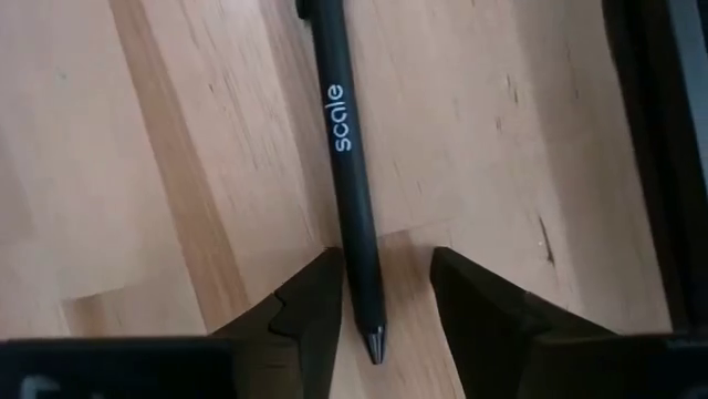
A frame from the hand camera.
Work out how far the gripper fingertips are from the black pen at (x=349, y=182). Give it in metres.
0.035 m.
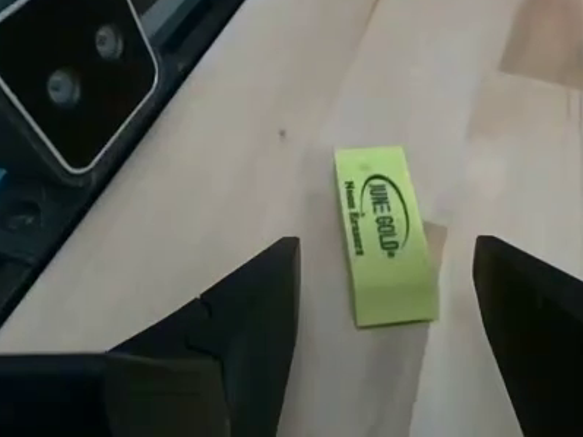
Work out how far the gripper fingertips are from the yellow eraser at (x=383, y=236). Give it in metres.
0.012 m.
